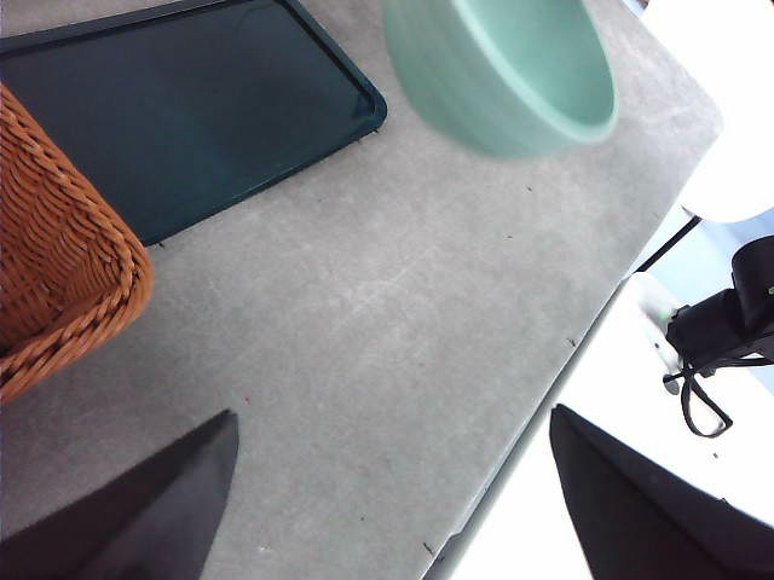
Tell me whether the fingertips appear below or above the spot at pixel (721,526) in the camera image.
above
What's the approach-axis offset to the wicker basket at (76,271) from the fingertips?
159mm
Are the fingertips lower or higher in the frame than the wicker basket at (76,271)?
lower
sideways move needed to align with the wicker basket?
162mm left
